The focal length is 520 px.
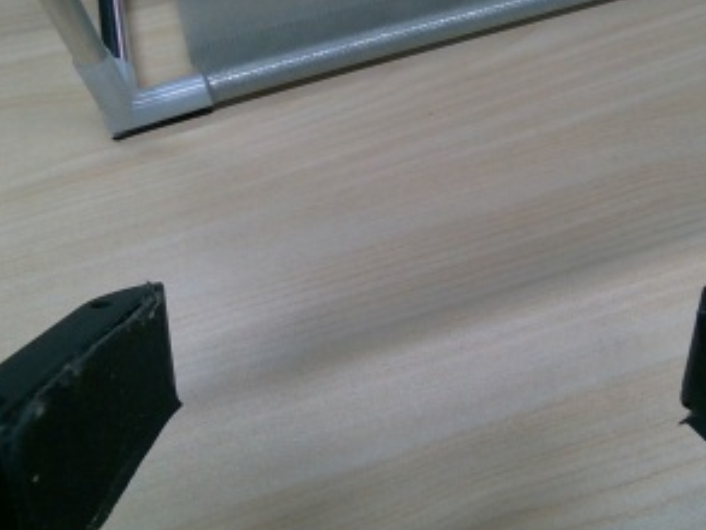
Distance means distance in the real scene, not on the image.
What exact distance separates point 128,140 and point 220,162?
1.39 inches

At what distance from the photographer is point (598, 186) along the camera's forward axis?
15.4cm

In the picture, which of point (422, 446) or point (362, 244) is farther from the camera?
point (362, 244)

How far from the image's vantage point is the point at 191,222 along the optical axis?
0.161 metres

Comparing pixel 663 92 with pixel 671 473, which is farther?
pixel 663 92

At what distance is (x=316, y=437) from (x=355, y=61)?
0.130 metres

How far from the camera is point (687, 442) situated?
11.6 centimetres

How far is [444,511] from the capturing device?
0.114m

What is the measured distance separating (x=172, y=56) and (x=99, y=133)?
0.135 feet

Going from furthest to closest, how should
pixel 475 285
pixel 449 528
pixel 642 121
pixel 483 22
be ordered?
pixel 483 22 → pixel 642 121 → pixel 475 285 → pixel 449 528

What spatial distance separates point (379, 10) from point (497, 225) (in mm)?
102

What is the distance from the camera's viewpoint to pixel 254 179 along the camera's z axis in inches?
6.61

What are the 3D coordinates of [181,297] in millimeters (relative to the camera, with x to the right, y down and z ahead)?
(-48, 9, 148)

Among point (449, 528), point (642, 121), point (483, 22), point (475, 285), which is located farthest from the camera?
point (483, 22)

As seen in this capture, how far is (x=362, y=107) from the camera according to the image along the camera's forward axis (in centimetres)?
18.0

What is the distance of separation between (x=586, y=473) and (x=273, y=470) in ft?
0.237

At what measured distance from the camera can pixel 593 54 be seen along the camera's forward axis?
0.602 feet

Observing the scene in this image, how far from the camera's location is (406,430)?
0.407 feet

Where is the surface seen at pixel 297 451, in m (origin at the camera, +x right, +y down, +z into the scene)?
(-0.013, 0.045, 0.124)

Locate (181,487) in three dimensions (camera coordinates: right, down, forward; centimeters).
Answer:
(-4.0, 5.2, 12.3)

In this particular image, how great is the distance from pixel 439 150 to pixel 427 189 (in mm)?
16

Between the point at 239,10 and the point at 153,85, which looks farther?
the point at 239,10

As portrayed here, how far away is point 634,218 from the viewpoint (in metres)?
0.148
